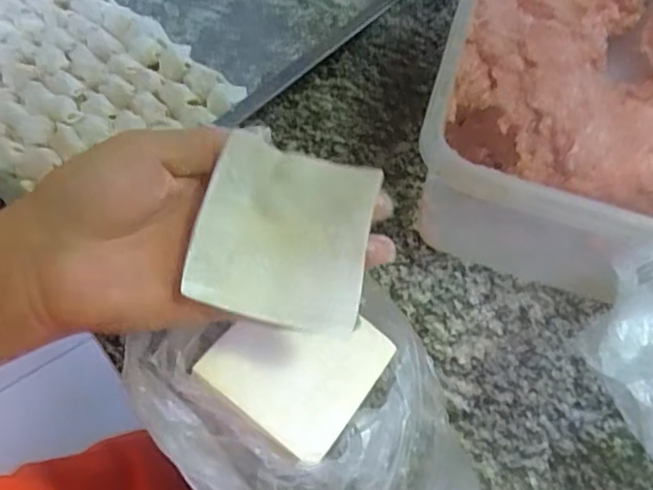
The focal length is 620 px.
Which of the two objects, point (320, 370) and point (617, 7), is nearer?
point (320, 370)

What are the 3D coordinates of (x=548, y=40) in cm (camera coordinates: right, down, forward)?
(14.3, -13.1, 40.0)

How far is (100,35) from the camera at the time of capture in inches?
17.64

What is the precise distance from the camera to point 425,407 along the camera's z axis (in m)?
0.318

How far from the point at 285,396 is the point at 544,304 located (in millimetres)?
181

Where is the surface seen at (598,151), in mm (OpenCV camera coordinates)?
(162, -55, 369)

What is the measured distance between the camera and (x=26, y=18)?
46.2 centimetres

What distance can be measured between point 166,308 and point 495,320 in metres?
0.206

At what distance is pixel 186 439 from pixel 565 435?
20.4 centimetres

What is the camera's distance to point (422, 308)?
37.8 centimetres

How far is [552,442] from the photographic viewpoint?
0.340 metres

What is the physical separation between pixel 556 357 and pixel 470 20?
0.216 meters

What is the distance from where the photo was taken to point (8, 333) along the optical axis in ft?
0.843

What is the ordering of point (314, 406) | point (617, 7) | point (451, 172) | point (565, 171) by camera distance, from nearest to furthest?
point (314, 406), point (451, 172), point (565, 171), point (617, 7)

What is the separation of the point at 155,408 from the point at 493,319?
0.203 meters

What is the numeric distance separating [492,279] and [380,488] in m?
0.157

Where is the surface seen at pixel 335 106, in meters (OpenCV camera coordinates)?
(0.007, -0.103, 0.466)

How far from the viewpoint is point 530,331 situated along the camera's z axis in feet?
1.232

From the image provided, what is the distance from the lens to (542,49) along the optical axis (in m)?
0.395

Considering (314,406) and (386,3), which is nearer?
(314,406)

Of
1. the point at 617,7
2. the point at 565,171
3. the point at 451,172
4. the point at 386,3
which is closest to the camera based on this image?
the point at 451,172

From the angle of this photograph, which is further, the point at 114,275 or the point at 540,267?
the point at 540,267

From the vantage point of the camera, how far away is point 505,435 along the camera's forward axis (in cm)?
33.9
